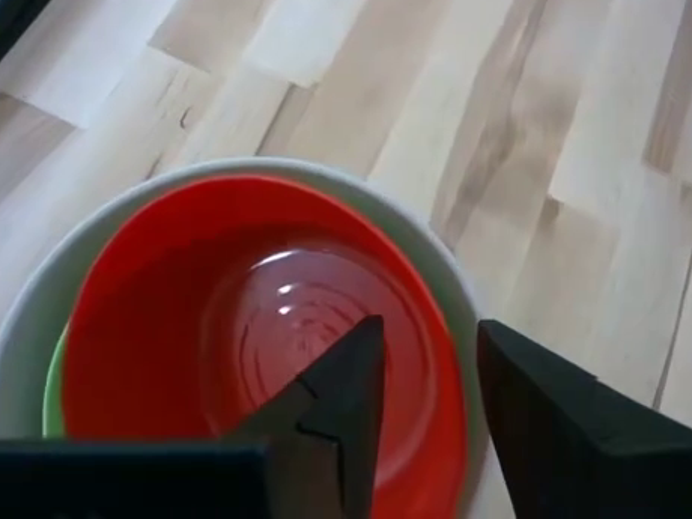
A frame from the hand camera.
Gripper-frame vertical error to the red bowl at (x=205, y=355)? Give it in metres.
Answer: Shift 0.045m down to line up.
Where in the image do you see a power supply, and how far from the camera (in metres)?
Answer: I can't spot any power supply.
Give a pixel on a green bowl, and its distance along the optical axis in metres.
Answer: (x=54, y=406), 0.143m
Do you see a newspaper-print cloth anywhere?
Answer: No.
